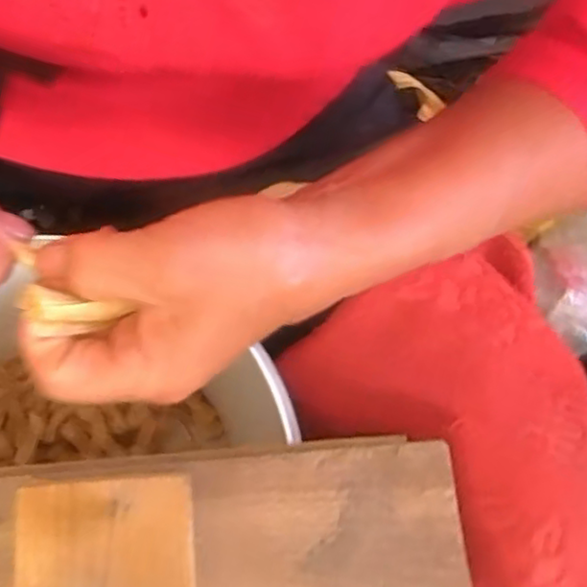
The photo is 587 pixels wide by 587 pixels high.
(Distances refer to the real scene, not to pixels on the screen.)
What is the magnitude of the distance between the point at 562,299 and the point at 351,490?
8.11 inches

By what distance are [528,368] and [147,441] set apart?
337 millimetres

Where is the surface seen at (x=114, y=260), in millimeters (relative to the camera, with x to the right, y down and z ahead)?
(-59, -11, 214)

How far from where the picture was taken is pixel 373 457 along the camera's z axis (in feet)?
1.25

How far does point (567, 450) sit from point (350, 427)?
12.6 cm

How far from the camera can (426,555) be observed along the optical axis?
0.37m

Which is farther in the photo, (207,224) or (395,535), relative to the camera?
(395,535)

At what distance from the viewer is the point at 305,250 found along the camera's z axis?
0.23 meters

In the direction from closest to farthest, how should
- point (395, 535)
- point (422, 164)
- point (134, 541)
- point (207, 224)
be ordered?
point (207, 224), point (422, 164), point (134, 541), point (395, 535)

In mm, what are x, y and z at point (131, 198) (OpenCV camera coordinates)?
(-132, -77, 527)

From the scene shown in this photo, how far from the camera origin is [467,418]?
40.7cm

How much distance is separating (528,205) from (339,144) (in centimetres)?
19.4

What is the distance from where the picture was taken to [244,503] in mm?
362

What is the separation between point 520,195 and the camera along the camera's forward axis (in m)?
0.28

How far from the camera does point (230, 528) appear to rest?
1.173ft

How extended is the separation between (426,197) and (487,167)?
0.092 ft

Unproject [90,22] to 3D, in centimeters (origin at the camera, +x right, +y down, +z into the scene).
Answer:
(-7.6, -10.1, 24.0)

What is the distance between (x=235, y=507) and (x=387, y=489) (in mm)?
83

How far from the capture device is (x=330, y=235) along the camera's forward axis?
0.791 ft

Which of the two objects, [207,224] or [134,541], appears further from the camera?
[134,541]

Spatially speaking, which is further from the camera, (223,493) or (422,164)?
(223,493)

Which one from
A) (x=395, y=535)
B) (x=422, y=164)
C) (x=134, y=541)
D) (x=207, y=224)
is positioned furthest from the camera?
(x=395, y=535)

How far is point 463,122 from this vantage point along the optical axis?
0.29 m
